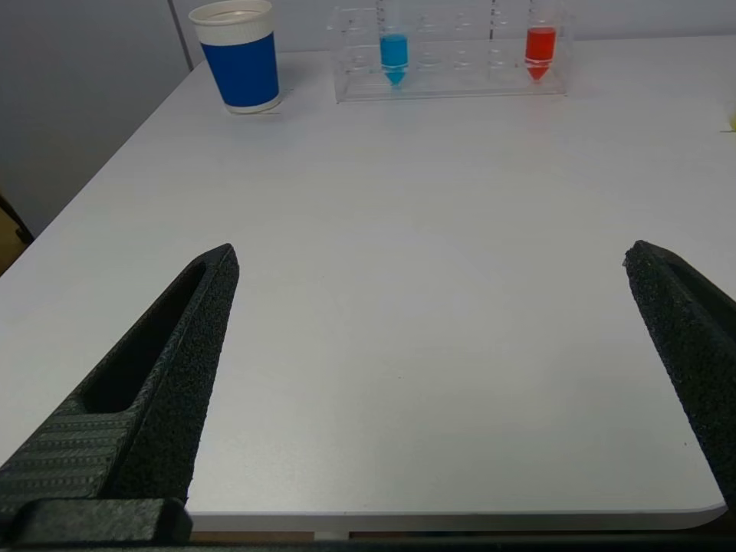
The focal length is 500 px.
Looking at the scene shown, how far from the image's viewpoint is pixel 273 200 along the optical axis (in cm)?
39.1

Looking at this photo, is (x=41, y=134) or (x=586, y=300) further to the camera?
(x=41, y=134)

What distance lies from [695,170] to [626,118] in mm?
98

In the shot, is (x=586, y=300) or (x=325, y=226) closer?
(x=586, y=300)

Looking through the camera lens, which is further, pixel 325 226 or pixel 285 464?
pixel 325 226

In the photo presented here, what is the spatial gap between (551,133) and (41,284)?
413 mm

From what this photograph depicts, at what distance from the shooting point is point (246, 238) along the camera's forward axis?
35.8 cm

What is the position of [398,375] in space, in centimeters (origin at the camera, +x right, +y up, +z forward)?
(1.6, -5.2, 25.8)

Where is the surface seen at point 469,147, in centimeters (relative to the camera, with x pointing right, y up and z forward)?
(8.9, 11.2, 42.4)

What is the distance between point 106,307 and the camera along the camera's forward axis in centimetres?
31.6

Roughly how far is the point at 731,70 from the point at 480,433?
0.536 m

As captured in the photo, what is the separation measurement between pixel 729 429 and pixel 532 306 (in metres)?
0.207

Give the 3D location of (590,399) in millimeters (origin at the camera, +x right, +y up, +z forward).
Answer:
(109, -60, 234)

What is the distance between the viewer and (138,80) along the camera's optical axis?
2.447 ft

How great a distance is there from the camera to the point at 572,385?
24.1 centimetres

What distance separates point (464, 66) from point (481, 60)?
0.047 m

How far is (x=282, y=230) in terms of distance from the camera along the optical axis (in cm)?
36.0

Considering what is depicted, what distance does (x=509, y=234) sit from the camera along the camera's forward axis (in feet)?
1.094

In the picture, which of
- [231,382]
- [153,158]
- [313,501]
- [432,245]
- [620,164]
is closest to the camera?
[313,501]

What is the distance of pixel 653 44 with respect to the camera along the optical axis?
1.921 ft

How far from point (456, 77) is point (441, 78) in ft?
0.050

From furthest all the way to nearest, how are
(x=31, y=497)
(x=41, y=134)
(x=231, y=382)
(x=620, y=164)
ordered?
(x=41, y=134) → (x=620, y=164) → (x=231, y=382) → (x=31, y=497)

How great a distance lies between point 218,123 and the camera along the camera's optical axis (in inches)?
19.84
